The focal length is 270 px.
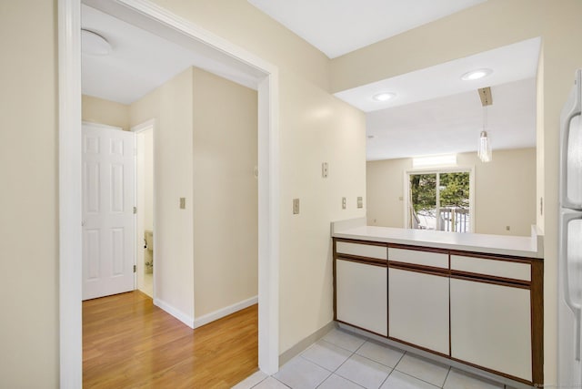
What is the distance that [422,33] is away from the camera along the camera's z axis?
6.78ft

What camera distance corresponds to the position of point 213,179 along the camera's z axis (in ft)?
9.30

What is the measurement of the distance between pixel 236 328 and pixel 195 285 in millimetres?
579

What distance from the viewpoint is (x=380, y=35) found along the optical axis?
2.19 m

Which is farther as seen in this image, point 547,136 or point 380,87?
point 380,87

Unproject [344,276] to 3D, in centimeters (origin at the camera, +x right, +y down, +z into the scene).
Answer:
(50, 77, 255)

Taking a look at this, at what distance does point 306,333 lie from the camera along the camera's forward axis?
2299mm

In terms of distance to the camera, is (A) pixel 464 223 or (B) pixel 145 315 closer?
(B) pixel 145 315

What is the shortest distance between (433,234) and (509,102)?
2.32 m

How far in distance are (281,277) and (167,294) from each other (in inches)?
66.0

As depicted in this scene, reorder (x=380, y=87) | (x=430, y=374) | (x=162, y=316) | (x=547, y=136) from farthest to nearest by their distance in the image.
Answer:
(x=162, y=316), (x=380, y=87), (x=430, y=374), (x=547, y=136)

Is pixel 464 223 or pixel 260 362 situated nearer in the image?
pixel 260 362

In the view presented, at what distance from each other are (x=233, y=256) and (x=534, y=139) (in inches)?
264

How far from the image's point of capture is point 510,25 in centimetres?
173

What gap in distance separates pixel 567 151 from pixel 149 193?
16.6 feet

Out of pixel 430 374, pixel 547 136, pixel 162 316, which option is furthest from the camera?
pixel 162 316

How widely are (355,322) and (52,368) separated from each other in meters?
2.11

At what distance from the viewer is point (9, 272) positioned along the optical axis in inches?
39.0

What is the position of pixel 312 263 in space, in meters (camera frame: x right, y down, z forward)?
(0.19, 0.60, 2.38)

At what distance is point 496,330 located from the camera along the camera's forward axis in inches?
70.9

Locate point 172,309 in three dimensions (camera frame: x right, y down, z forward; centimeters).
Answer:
(-127, 123, 292)

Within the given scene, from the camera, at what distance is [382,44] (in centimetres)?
226

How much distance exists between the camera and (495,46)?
178 cm
